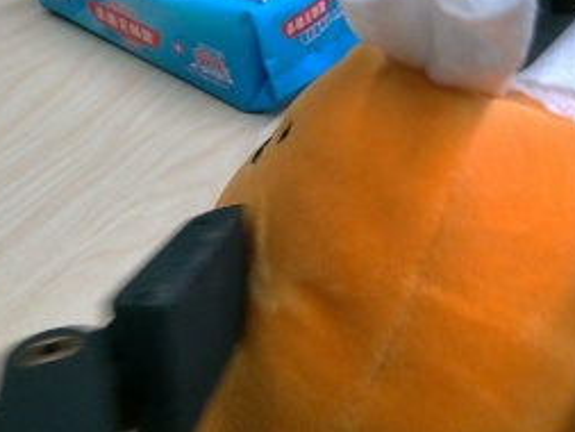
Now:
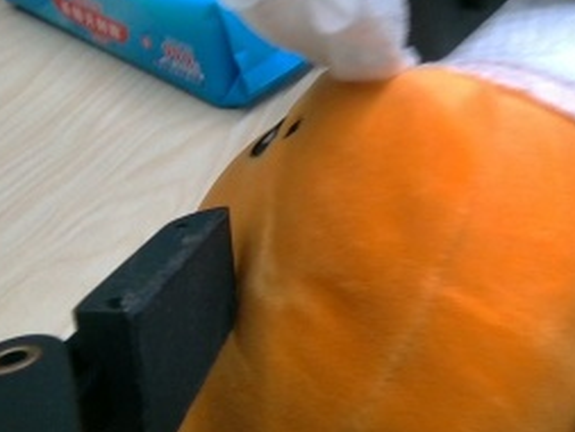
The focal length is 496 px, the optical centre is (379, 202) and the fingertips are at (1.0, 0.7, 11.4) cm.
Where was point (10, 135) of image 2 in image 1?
[47, 133]
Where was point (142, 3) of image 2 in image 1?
[175, 10]
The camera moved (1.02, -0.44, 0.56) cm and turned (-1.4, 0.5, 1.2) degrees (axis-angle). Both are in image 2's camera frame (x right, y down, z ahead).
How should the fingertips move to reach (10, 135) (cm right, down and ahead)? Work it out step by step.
Same point in image 1: (47, 133)
Lens distortion: small
Without the rotation = (47, 133) rotated by (1.4, -0.5, -1.2) degrees = (38, 127)
Shift in x = 38 − 10 = 28 px
Pixels from centre = 38 − 379 = -341 px
Depth = (focal length × move right − pixels from centre × move ahead) / shift = (496 × 1.02 − (-341) × 0.56) / 28 = (505.92 − (-190.96)) / 28 = 696.88 / 28 = 24.9 cm
Right of the camera ≈ -18.8 cm
Down from the camera ≈ -3.4 cm
Offset = (right, down, depth) − fingertips = (-18.8, -3.4, 24.9) − (1.0, 0.7, 11.4) = (-19.8, -4.1, 13.5) cm
Between the fingers? no
